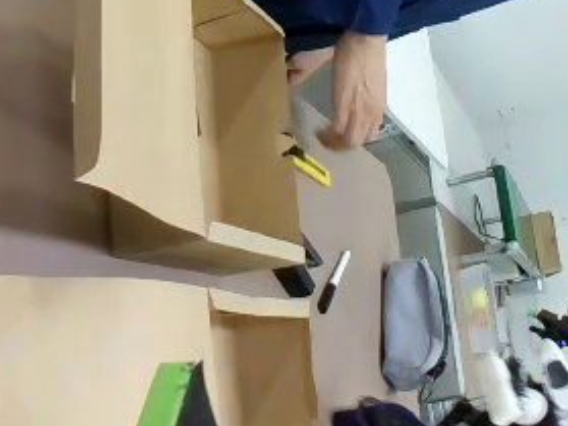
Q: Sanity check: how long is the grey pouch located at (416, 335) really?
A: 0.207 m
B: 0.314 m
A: A
